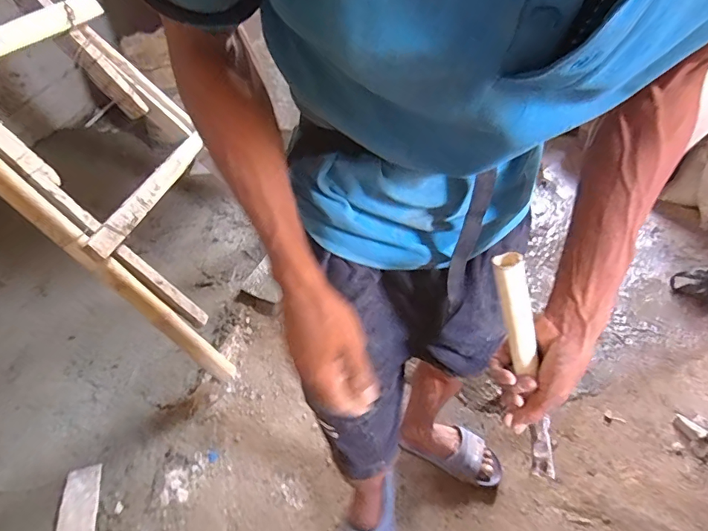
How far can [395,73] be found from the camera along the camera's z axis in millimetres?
250

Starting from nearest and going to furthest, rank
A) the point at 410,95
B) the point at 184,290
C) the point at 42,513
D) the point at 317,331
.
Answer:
the point at 410,95 → the point at 317,331 → the point at 42,513 → the point at 184,290

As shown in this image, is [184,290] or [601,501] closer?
[601,501]

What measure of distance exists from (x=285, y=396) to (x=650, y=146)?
1094 millimetres

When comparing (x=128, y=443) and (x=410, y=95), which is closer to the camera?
(x=410, y=95)

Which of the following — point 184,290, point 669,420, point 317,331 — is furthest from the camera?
point 184,290

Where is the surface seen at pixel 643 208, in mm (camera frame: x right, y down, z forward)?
(267, -52, 413)

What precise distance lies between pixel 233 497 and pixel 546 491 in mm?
764

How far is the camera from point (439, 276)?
571 millimetres

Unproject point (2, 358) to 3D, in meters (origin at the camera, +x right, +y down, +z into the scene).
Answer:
(-1.130, 0.297, 1.415)

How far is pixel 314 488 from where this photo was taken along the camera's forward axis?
109.6 cm

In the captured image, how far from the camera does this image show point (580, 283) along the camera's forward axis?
17.30 inches

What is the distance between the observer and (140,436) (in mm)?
1206

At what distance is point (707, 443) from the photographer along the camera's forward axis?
117.2cm

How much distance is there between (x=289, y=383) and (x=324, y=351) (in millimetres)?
946

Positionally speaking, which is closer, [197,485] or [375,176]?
[375,176]

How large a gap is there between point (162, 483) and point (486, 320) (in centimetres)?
93.7

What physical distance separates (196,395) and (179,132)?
1.505 m

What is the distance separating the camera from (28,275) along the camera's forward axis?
67.53 inches

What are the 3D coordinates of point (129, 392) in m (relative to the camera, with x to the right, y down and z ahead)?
(-0.662, 0.374, 1.304)

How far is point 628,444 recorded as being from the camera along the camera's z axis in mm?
1178

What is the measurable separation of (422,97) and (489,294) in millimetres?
423

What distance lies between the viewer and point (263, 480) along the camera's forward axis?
1.112m
